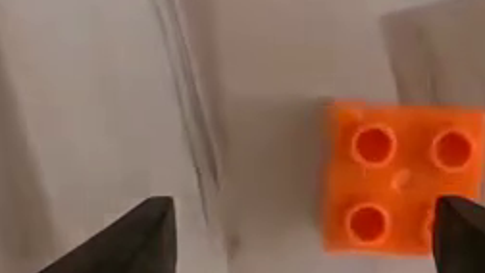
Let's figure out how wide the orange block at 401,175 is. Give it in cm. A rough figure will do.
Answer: About 3 centimeters.
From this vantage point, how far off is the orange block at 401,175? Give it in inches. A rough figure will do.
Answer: About 5 inches.
